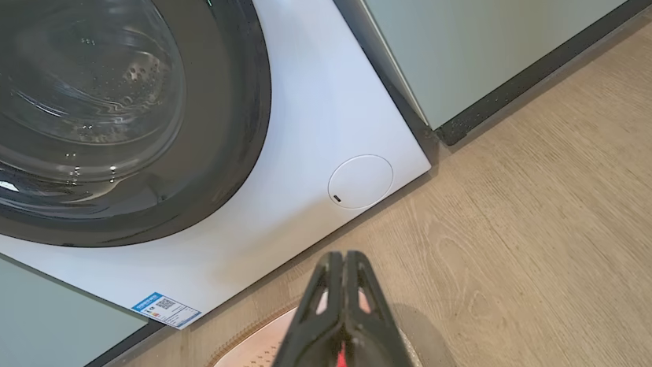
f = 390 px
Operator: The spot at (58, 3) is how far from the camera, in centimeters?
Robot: 41.6 cm
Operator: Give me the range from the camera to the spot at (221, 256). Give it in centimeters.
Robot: 68.6 cm
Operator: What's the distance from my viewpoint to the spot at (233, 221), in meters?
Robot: 0.640 m
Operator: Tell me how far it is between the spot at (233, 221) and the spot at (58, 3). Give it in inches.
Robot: 14.3 in
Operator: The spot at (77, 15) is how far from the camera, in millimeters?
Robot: 428 mm
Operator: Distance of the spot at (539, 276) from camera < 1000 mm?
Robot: Yes
